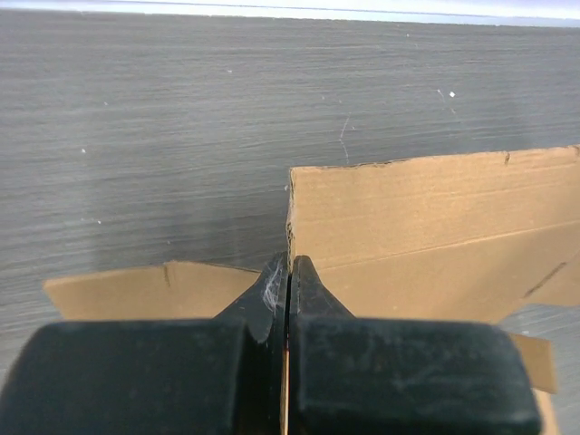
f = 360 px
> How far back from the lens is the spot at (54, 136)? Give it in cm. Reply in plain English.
The camera is separated from the spot at (54, 136) by 33.7 cm.
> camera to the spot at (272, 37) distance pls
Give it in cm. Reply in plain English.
The camera sees the spot at (272, 37) at a depth of 41.3 cm.
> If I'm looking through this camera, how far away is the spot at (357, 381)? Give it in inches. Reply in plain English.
The estimated depth of the spot at (357, 381) from the camera is 1.2 in.
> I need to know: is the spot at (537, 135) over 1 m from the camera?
no
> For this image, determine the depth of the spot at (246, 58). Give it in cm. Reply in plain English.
In camera coordinates, the spot at (246, 58) has a depth of 40.0 cm.
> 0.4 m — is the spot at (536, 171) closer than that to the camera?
yes
